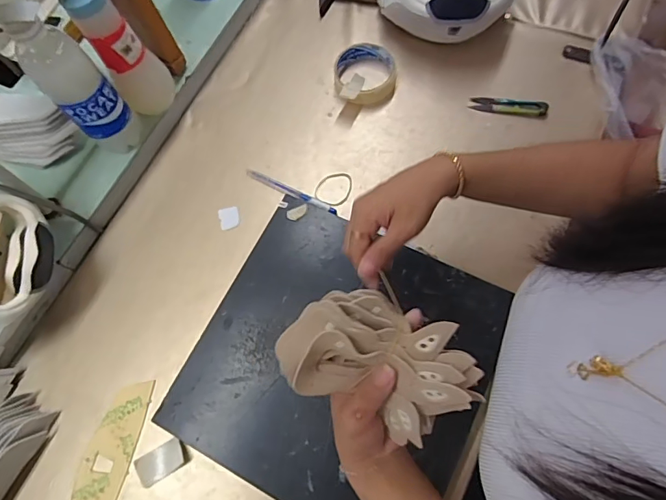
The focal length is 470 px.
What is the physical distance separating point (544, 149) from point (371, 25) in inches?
14.31

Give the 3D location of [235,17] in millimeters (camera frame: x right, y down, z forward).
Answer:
(-148, -354, 709)

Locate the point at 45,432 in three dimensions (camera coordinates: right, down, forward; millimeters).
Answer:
(-320, 203, 518)

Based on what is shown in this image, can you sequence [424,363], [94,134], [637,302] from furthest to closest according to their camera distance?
[94,134] > [424,363] > [637,302]

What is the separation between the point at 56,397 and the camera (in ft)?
1.794

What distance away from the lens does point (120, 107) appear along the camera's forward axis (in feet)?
1.861

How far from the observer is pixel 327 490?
0.463 metres

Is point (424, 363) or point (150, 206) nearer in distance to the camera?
point (424, 363)

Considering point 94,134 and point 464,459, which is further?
point 94,134

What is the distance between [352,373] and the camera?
34.9cm

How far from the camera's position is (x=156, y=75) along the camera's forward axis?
621 mm

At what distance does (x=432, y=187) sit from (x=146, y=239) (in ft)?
1.256

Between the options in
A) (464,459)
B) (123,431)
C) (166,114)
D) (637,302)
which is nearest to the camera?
(637,302)

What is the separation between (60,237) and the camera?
577mm

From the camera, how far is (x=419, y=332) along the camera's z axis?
0.336 m

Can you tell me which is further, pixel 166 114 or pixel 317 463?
pixel 166 114

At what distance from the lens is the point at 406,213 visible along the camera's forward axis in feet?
1.375

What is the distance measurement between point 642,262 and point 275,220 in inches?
15.60

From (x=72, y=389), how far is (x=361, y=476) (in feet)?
1.211

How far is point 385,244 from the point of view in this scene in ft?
1.388

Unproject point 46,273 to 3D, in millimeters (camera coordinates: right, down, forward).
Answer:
(-316, 26, 514)

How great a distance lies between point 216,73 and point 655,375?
2.093 ft

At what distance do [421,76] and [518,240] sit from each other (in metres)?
0.264
